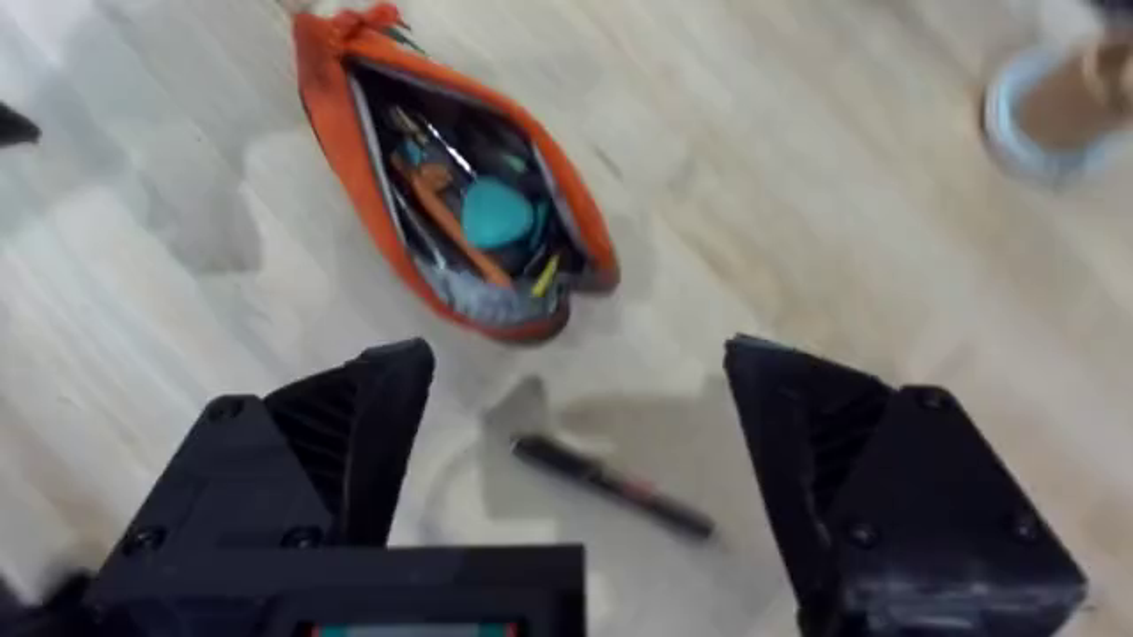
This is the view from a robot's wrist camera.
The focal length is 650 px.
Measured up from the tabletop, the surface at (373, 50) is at 9.4 cm.
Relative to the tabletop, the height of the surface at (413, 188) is 3.4 cm.
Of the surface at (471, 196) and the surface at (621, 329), the surface at (621, 329) is lower.
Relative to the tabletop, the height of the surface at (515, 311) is 5.3 cm.
